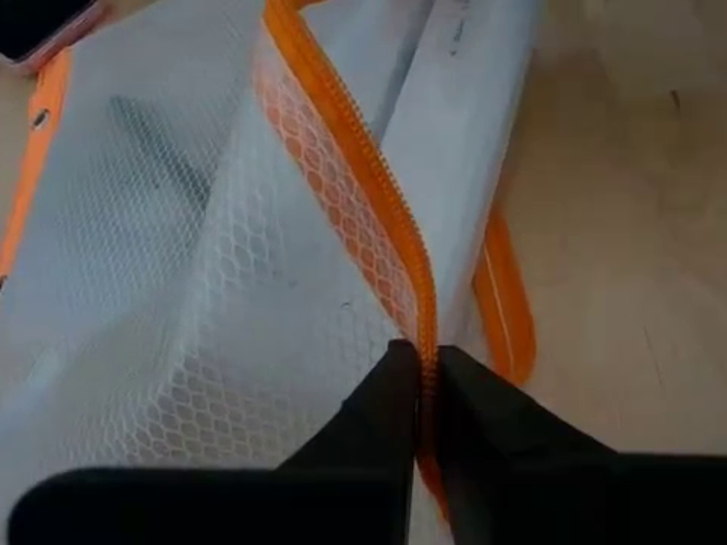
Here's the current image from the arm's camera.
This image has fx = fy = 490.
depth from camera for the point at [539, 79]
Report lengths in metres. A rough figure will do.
0.23 metres

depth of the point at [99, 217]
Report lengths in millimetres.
240 millimetres

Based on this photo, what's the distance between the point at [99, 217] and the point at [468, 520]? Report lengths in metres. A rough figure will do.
0.23 metres

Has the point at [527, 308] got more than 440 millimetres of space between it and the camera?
no

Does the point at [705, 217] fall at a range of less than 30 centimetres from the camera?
yes

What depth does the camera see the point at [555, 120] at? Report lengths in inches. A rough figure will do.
9 inches

